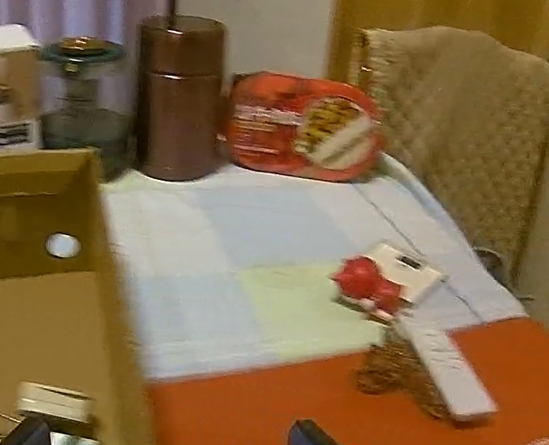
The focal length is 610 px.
what is the distance from camera to the quilted cover @ 464,124 minus the distance to the brown canister @ 181,95 -> 255 millimetres.
closer one? the spot at 155,146 / the small white box @ 55,403 -> The small white box @ 55,403.
depth check: the white remote @ 448,369 beyond the red tin @ 301,124? -> No.
Find the distance between the spot at 464,277 and the camera. -> 657 millimetres.
For the spot at 38,28 and the spot at 199,259, which is farther from the camera? -> The spot at 38,28.
What's the camera depth reading for the spot at 459,290? -> 631 millimetres.
Tell me if the spot at 161,75 is nearer to the camera than 300 millimetres. -> No.
